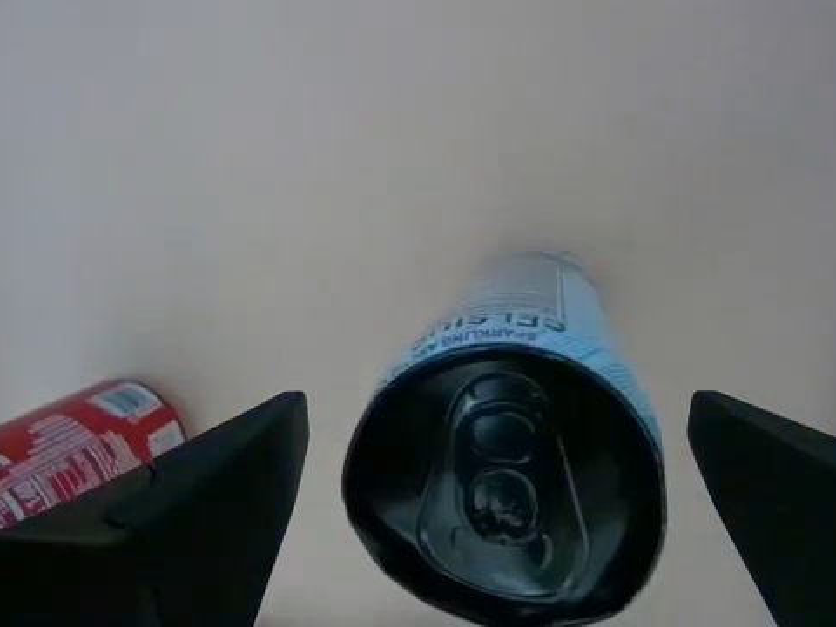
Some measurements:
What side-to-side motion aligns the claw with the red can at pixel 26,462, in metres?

Close to 0.169 m to the left.

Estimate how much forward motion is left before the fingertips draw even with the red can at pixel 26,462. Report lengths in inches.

Something like 3.2 in.

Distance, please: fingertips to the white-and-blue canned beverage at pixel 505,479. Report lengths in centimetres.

1.9 cm, roughly.

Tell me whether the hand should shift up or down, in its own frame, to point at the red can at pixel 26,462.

The gripper should go down.

